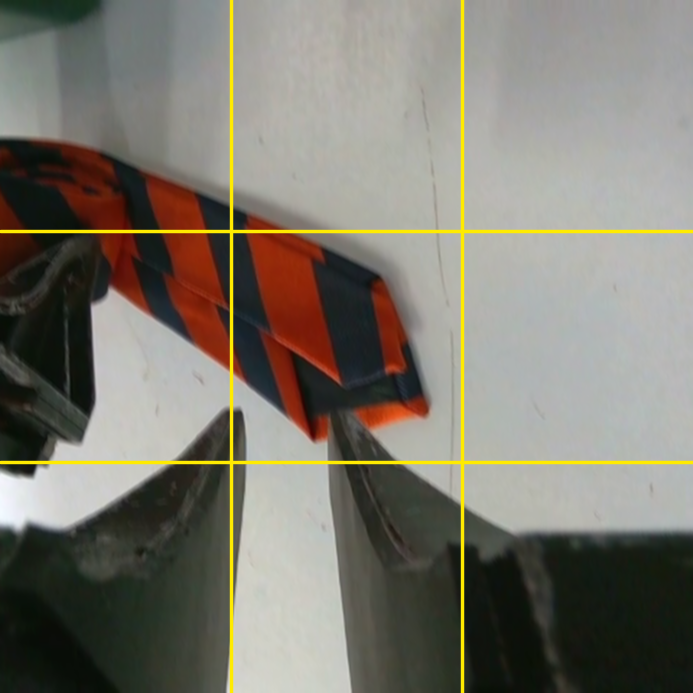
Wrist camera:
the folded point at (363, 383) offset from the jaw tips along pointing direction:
4.7 centimetres
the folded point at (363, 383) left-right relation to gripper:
right
